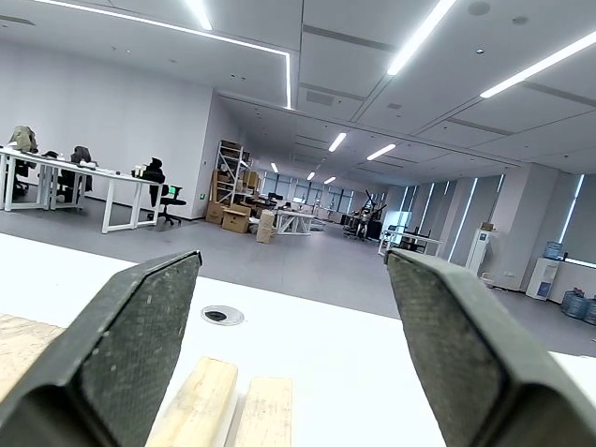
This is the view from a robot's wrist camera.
point [52, 414] depth from viewpoint - 44 millimeters
point [461, 379] z-depth - 59 millimeters
point [358, 316] z-depth - 488 millimeters
point [177, 427] observed depth - 175 millimeters
point [166, 273] distance from viewpoint - 77 millimeters
lens-to-point [413, 406] distance - 281 millimeters
point [175, 413] depth from viewpoint - 185 millimeters
